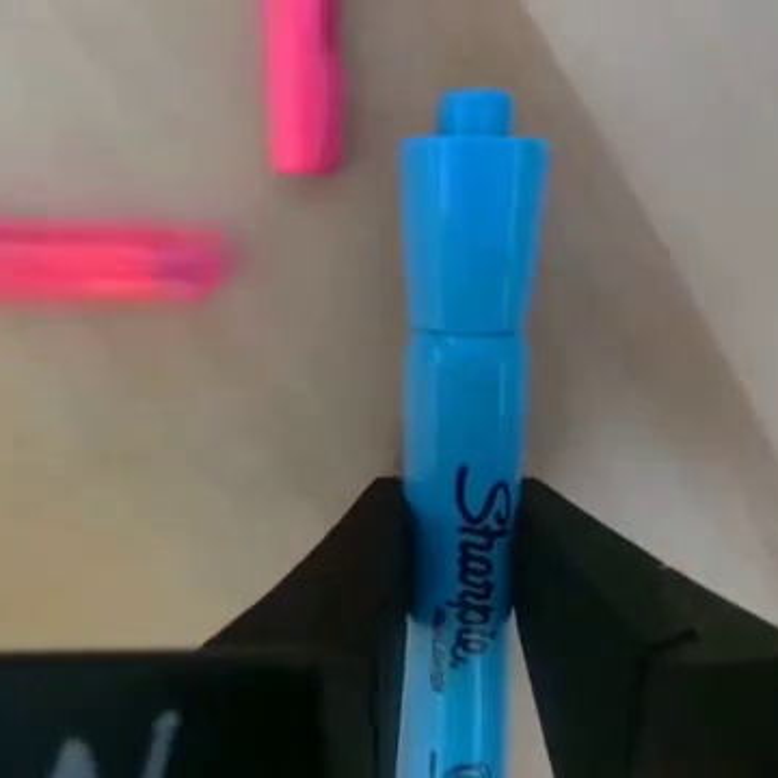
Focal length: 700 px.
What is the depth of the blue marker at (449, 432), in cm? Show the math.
Physical size: about 1.6 cm
Opposite edges: (404, 432), (525, 434)
Size in the image = sqrt((525 - 404)^2 + (434 - 432)^2) = 121 px
Depth = focal length * physical size / size in the image = 700 * 1.6 / 121 = 9.3 cm
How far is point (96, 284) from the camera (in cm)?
9.6
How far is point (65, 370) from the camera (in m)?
0.105
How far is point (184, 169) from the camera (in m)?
0.097
